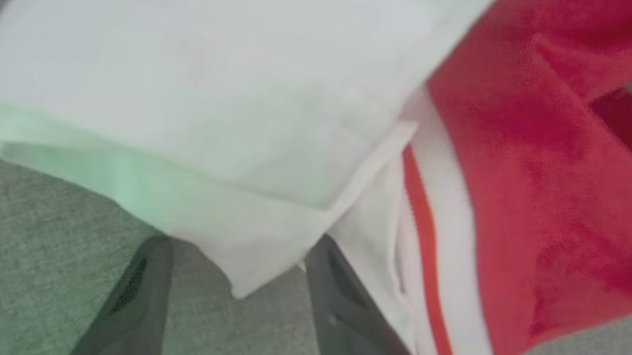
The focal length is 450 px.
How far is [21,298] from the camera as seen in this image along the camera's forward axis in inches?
3.84

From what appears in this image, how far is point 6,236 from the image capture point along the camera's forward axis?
94mm

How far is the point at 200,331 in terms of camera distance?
0.366 feet

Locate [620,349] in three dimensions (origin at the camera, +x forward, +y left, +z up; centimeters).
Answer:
(15.5, -9.5, -5.4)

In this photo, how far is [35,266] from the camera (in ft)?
0.321

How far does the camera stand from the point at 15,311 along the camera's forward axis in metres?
0.097

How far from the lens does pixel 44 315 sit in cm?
10.0

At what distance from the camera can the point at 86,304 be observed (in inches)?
4.02

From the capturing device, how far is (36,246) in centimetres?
9.7

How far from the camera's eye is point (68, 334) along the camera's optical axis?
0.101 meters

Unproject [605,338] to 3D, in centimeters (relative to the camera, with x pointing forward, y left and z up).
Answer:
(15.3, -8.9, -5.0)

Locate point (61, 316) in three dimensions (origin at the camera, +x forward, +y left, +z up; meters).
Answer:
(0.101, 0.061, -0.034)
